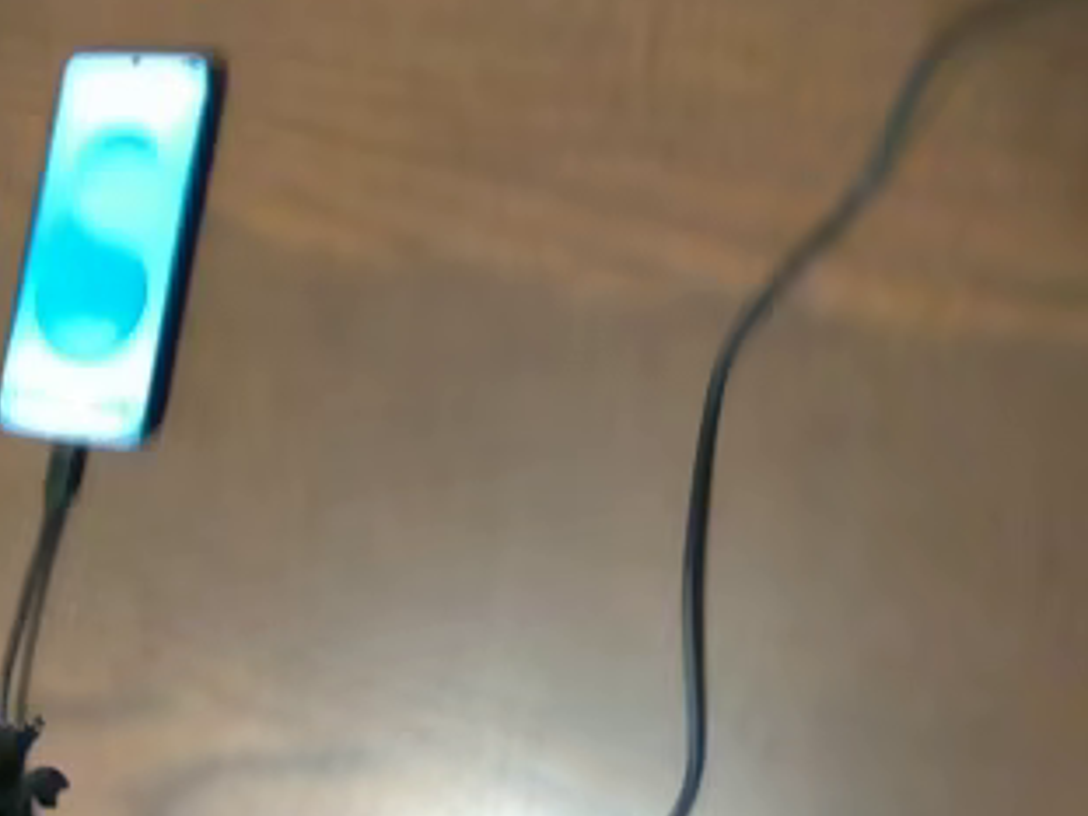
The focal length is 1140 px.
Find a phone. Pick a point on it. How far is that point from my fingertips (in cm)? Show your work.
Where the fingertips would meet: pixel (535, 765), depth ≈ 9.5 cm
Phone: pixel (141, 96), depth ≈ 46.5 cm
Forward = object depth - fingertip depth = 46.5 - 9.5 = 37.0 cm
Right of the fingertips ≈ -16.2 cm
Down from the fingertips ≈ -13.8 cm
Distance = √(forward² + right² + down²) = √(37.0² + (-16.2)² + (-13.8)²) = 42.7 cm
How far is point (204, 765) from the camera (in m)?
0.418
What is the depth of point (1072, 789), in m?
0.342
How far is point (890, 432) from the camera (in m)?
0.374
